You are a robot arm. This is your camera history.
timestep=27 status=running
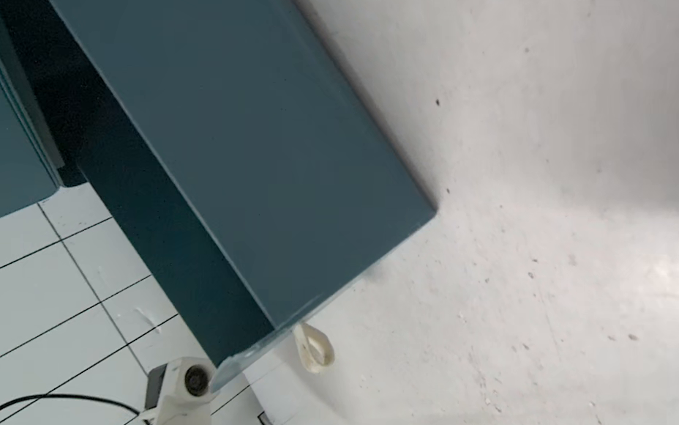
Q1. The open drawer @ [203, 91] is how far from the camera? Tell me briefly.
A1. 15.0 cm.

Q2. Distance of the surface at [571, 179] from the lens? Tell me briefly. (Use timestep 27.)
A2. I'd say 10.6 cm.

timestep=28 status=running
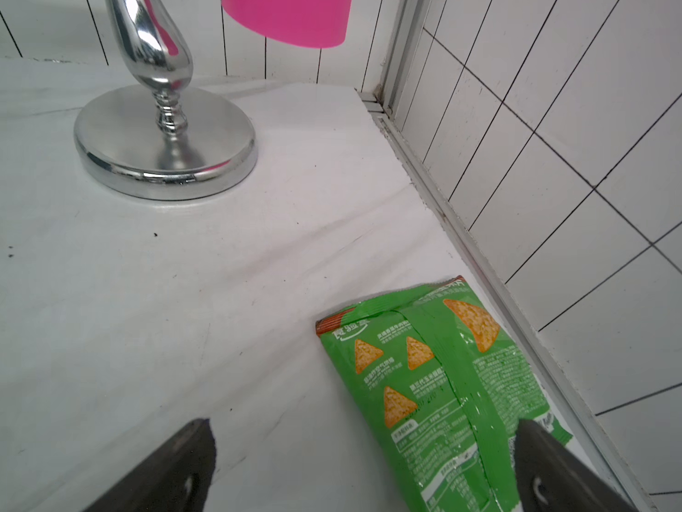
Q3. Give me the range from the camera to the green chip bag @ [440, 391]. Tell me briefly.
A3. That's 17.8 cm.

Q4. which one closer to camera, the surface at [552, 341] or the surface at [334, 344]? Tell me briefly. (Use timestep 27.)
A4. The surface at [552, 341] is closer to the camera.

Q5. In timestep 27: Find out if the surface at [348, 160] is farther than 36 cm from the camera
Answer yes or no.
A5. no

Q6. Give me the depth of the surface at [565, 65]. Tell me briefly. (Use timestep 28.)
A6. 29.4 cm.

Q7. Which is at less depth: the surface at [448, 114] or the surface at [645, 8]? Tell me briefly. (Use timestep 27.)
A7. The surface at [645, 8].

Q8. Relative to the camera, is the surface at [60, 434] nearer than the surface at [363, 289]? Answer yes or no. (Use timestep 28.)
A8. yes

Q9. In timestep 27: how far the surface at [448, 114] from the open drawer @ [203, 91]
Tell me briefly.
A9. Approximately 6.7 cm.

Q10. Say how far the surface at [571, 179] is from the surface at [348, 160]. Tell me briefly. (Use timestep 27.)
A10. Around 7.0 cm.

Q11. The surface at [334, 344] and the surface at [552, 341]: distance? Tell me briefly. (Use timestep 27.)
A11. They're about 19.4 cm apart.

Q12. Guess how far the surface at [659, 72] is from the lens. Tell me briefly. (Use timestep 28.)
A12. 23.0 cm, roughly.

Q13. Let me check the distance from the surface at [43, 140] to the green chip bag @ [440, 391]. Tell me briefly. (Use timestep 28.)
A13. Roughly 39.2 cm in a straight line.

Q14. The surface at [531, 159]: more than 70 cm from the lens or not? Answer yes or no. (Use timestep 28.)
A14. no

